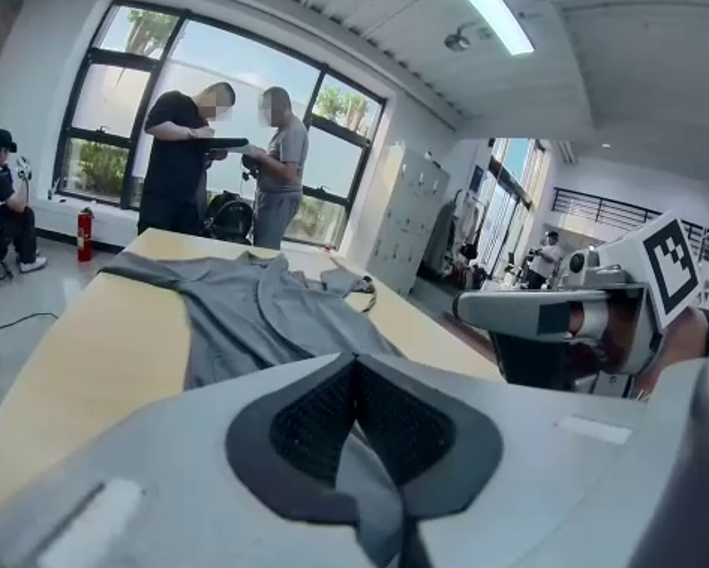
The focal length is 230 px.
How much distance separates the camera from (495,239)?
197.53 inches

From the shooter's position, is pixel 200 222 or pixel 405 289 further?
pixel 405 289

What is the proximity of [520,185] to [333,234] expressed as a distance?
5339 mm

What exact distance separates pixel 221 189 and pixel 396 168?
74.90 inches

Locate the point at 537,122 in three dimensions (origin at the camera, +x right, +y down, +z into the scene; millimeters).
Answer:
(2140, -1753, 1748)

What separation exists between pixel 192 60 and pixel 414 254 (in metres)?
3.331

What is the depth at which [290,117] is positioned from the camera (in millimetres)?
1248

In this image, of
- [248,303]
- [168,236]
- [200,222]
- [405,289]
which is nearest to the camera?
[248,303]

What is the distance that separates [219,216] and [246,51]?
1891 mm

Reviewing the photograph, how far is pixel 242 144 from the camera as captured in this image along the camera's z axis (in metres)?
1.020

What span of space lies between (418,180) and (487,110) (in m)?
1.483

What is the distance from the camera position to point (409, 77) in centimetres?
195.3

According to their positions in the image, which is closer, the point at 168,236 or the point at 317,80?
the point at 168,236

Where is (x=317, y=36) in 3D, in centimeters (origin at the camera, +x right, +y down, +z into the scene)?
(-37.1, -242.0, 141.2)

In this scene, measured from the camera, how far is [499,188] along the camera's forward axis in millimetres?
4322

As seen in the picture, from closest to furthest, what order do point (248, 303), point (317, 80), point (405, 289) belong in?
1. point (248, 303)
2. point (317, 80)
3. point (405, 289)

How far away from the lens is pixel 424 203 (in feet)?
8.153

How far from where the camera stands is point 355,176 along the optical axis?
2.666 metres

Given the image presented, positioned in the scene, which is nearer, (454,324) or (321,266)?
(321,266)

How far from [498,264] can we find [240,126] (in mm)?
6479

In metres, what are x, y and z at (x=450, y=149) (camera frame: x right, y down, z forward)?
(1.456, -1.963, 2.829)

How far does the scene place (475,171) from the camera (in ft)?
10.856

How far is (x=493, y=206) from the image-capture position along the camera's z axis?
14.643 ft
